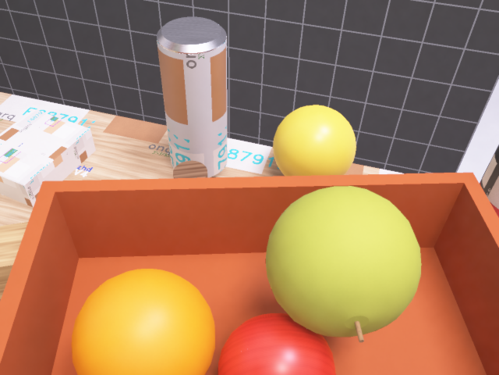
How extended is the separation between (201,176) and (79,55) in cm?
57.6

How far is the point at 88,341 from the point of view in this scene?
0.249m

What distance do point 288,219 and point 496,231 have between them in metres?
0.146

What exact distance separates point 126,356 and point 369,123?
63.3 centimetres

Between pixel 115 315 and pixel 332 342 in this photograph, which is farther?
pixel 332 342

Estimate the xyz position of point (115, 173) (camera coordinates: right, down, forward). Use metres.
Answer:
(-0.124, -0.013, 0.446)

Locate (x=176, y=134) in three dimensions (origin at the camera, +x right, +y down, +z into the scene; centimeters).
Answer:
(-6.1, -4.4, 40.8)

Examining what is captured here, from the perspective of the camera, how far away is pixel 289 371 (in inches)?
9.69

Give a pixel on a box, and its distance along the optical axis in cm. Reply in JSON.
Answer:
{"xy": [40, 154], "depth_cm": 42.0}

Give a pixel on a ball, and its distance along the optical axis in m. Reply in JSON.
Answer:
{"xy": [314, 143], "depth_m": 0.389}

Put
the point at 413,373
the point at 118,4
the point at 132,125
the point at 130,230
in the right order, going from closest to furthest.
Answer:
the point at 413,373 < the point at 130,230 < the point at 132,125 < the point at 118,4

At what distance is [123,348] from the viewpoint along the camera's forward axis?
0.794ft

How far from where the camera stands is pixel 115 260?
1.214ft

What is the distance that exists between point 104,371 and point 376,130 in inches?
25.42

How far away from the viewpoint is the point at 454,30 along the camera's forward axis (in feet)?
2.142

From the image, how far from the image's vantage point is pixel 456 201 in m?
0.349

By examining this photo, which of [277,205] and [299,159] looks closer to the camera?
[277,205]

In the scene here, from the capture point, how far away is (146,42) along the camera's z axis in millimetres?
802

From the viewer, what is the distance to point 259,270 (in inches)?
14.45
